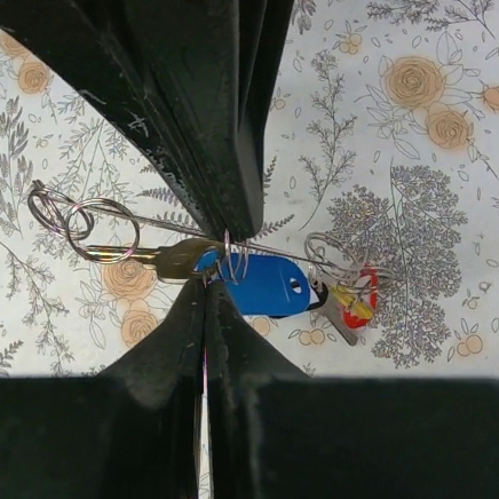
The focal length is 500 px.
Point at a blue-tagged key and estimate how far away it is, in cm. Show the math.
Position in the image: (272, 290)
Endpoints: (267, 315), (270, 255)
Apparent size = sqrt((270 - 267)^2 + (315 - 255)^2) = 60 px
Actual size ≈ 2.0 cm
Depth = focal length * actual size / apparent size = 500 * 2.0 / 60 = 16.7 cm
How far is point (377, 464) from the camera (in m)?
0.03
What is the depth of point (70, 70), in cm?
9.3
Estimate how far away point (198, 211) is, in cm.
13.0
